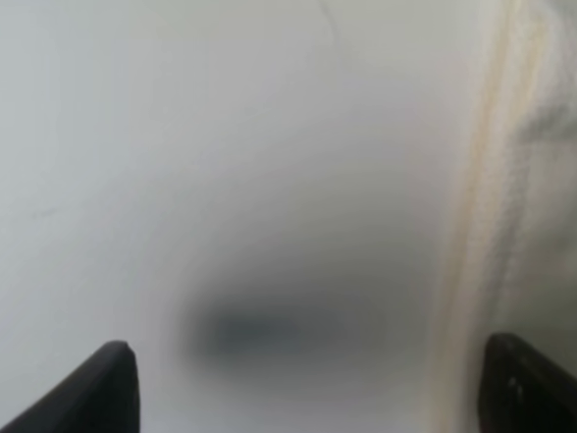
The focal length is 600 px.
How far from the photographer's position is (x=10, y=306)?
133 mm

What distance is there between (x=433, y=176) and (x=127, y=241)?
0.219 feet

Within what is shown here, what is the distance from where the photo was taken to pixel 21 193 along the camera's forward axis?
0.13m

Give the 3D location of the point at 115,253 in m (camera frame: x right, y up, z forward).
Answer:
(-0.038, -0.008, 0.130)

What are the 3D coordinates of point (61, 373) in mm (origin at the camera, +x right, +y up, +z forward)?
(-52, -36, 138)

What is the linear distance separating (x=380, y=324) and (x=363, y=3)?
69 millimetres

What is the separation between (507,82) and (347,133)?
33mm

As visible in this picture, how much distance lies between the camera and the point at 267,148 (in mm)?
125

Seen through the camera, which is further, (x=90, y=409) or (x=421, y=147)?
(x=421, y=147)

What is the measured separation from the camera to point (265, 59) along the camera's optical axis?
0.12m

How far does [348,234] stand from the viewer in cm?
13.0

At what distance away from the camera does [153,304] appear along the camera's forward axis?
0.438 feet

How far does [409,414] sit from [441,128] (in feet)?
0.22

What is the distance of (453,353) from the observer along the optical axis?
0.451 ft

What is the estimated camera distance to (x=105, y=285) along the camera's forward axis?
5.19 inches

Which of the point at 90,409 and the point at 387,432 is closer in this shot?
the point at 90,409

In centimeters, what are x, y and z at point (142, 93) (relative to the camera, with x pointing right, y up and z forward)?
(-3.0, 2.5, 12.2)

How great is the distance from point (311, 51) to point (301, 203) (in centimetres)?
3.1

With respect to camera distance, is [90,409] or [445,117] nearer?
[90,409]

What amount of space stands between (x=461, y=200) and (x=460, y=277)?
0.058 ft

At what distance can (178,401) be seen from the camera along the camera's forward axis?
5.54 inches
